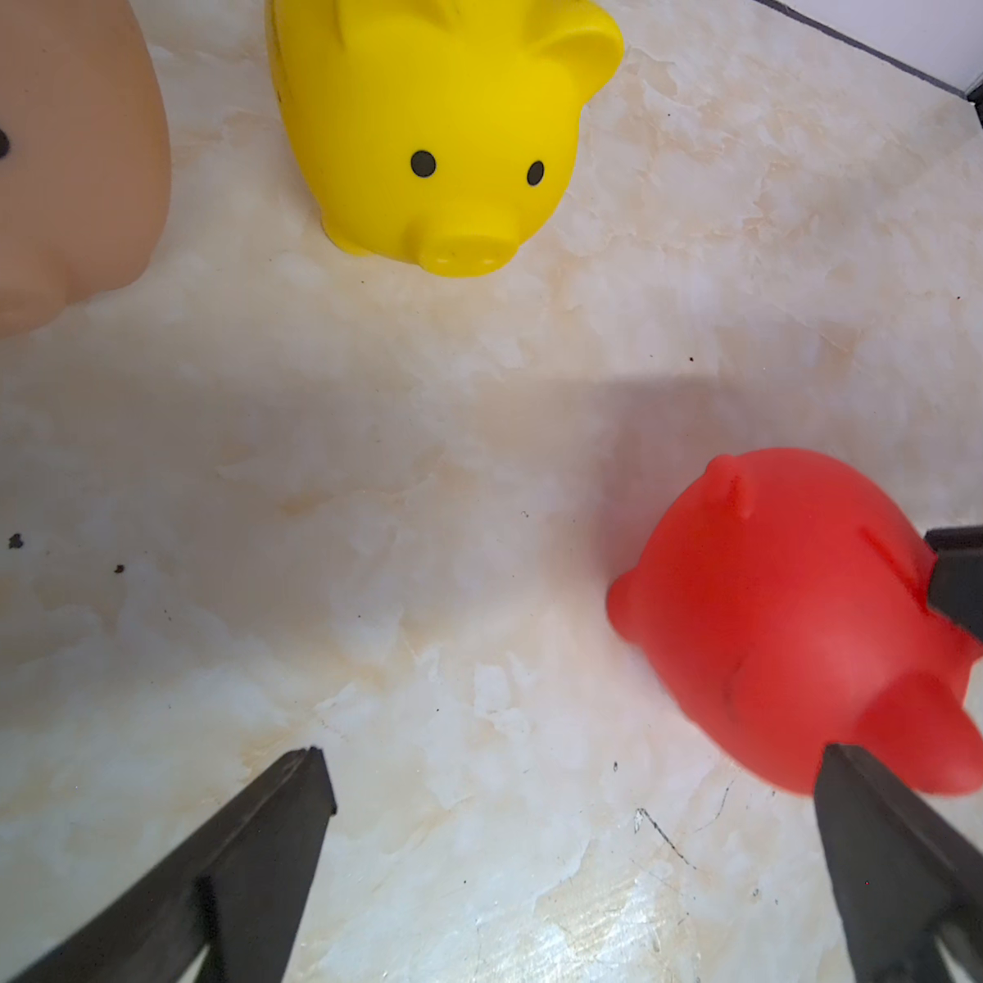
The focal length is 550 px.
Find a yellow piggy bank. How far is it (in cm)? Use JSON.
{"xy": [434, 97], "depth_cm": 15.1}
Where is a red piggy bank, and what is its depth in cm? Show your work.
Position in the image: (789, 632)
Endpoints: (726, 751), (923, 542)
Size in pixels = sqrt((923 - 726)**2 + (751 - 542)**2) = 287 px
True size ~ 8.6 cm
Distance from the camera = focal length * true size / size in pixels = 550 * 8.6 / 287 = 16.5 cm
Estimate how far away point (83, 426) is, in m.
0.169
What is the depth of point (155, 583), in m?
0.168
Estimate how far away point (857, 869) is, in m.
0.085
